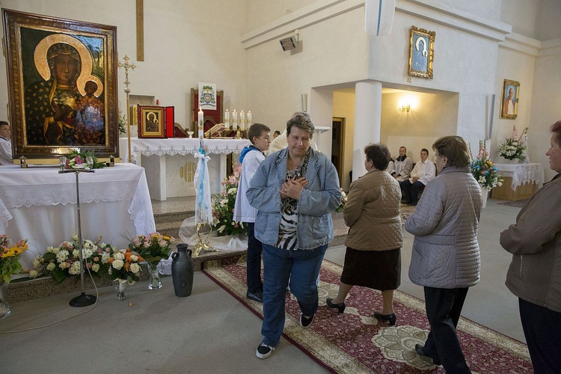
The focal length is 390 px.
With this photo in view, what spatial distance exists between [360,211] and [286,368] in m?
1.29

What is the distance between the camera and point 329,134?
8938mm

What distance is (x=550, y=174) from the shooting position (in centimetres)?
1169

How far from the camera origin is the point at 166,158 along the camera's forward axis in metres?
6.87

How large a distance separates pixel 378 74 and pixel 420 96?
295 centimetres

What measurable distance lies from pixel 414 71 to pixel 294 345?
264 inches

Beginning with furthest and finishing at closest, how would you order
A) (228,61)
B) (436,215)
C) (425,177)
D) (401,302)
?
(228,61) → (425,177) → (401,302) → (436,215)

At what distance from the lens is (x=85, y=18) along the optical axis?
8.90 m

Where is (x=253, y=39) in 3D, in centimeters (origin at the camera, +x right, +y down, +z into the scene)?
(-74, -403, 1067)

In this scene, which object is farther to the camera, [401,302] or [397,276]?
[401,302]

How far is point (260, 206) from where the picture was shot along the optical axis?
2.66 metres

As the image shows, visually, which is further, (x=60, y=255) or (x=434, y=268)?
(x=60, y=255)

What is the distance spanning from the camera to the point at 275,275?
107 inches

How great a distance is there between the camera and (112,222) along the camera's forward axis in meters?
4.35

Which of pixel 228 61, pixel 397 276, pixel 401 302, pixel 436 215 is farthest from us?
pixel 228 61

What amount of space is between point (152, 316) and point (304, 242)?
1.75 meters

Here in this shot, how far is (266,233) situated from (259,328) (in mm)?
1097

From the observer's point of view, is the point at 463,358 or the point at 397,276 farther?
the point at 397,276

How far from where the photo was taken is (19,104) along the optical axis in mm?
4203

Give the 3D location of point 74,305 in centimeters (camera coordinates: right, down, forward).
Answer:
(-192, 110, 365)

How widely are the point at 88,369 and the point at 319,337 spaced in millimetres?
1671

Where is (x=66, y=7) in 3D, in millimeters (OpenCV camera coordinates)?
(-4731, -3955, 8641)

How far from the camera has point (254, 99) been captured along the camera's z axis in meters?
11.0
